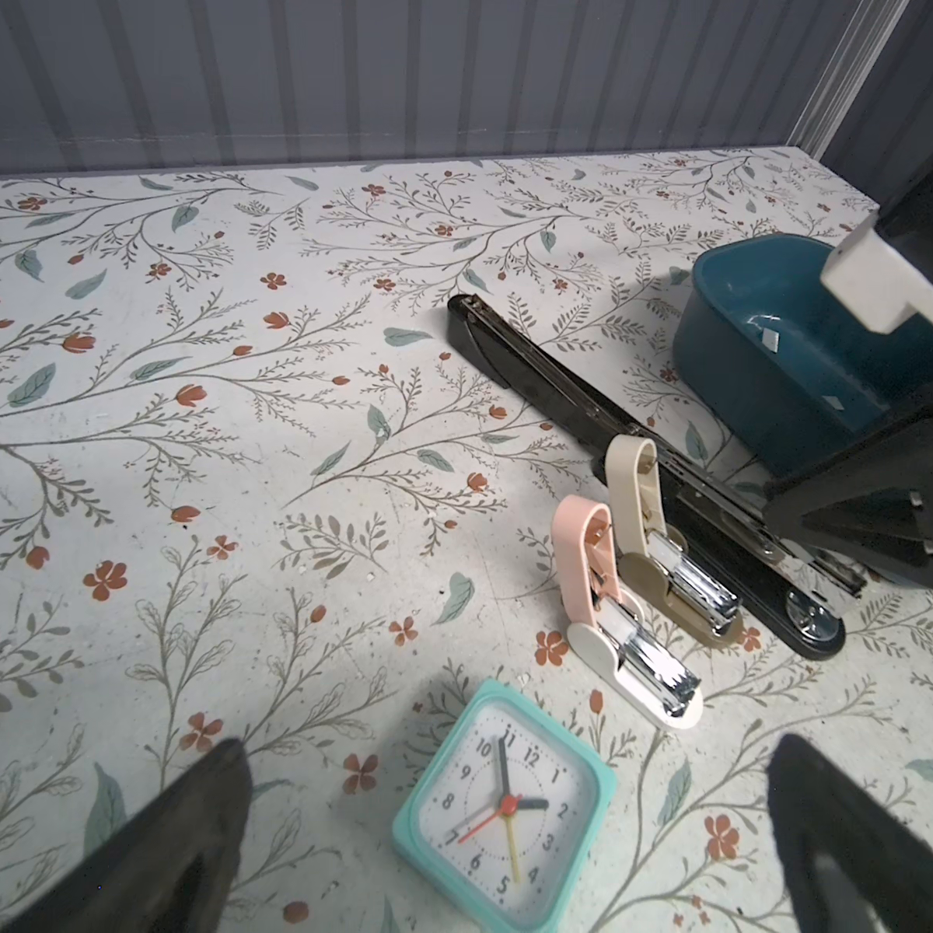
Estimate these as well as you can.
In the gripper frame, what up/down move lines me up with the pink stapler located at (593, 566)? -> Down: 5.0 centimetres
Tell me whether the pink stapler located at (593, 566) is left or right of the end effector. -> Right
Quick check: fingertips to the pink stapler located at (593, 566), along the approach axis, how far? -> 12.3 centimetres
